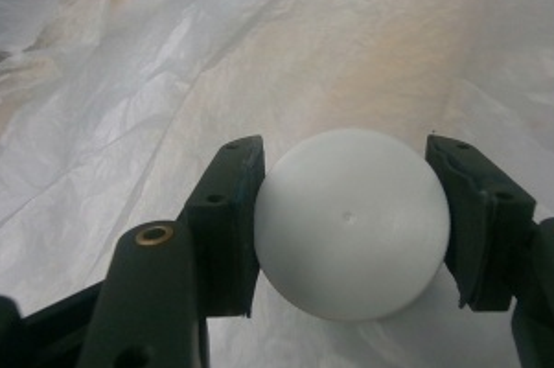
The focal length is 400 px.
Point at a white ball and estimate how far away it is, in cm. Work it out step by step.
Position in the image: (354, 223)
Edges: (352, 129), (352, 321)
Apparent size = 321 − 129 = 192 px
True size ≈ 4.1 cm
Depth = focal length × true size / apparent size = 400 × 4.1 / 192 = 8.5 cm
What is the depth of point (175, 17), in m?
0.272
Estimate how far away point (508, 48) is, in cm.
16.9
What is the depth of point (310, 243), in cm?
7.9
